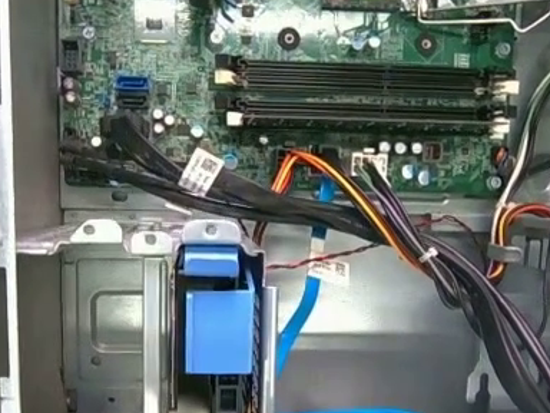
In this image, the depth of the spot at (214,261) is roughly 16.7 cm.
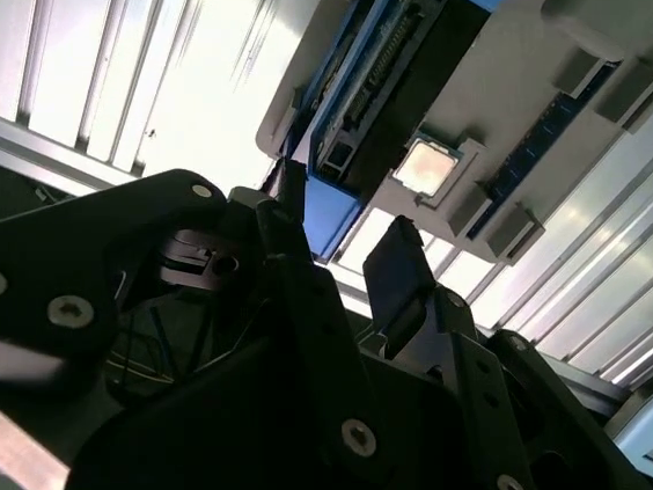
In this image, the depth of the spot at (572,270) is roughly 37.0 cm.
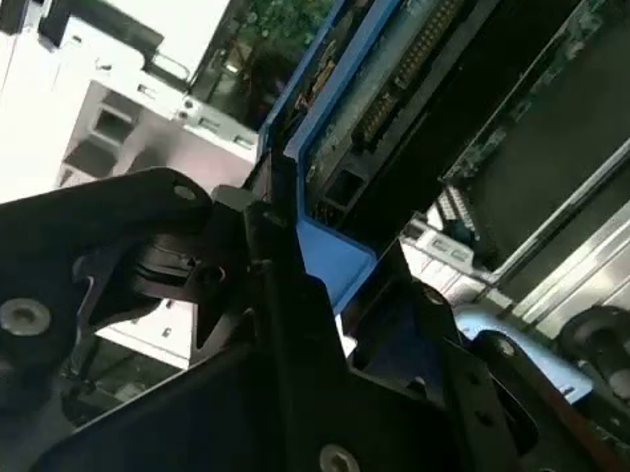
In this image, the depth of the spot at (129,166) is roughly 49.6 cm.
